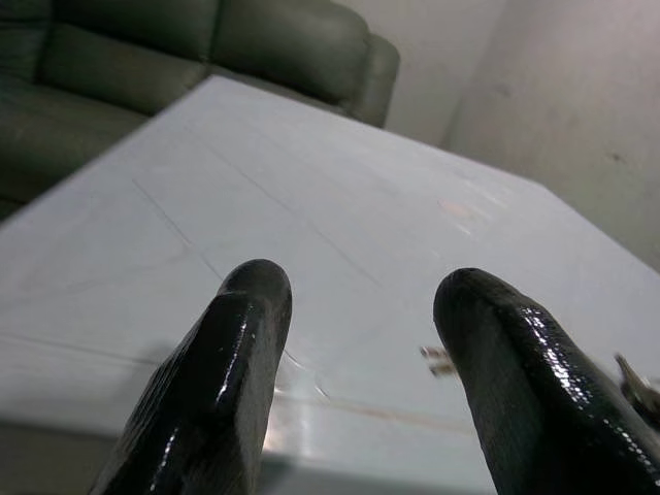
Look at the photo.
Query: Need depth of the spot at x=579, y=264 from the camera. Answer in mm. No need to be exact.
Result: 527 mm.
Query: Need depth of the spot at x=146, y=174 from the camera. Answer in mm. No need to be exact.
Result: 331 mm.
Query: Need depth of the spot at x=308, y=291 from the camera. Answer in mm. No need to be exact.
Result: 266 mm.
Query: Need depth of the spot at x=400, y=426 from the camera. Answer in mm. No need to be exact.
Result: 195 mm.
Query: Need depth of the spot at x=570, y=386 from the camera. Answer in mm. No need to be exact.
Result: 61 mm.
